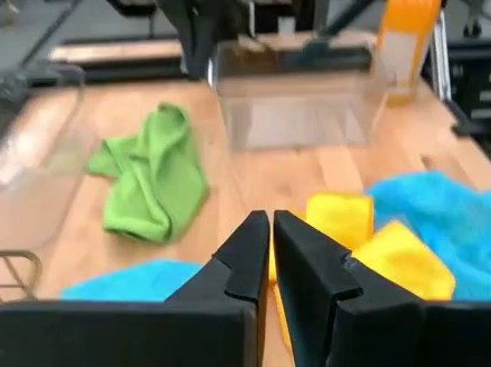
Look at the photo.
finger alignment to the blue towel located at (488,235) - 24.5 cm right and 13.1 cm down.
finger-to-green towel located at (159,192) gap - 33.7 cm.
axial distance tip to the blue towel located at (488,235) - 22.5 cm.
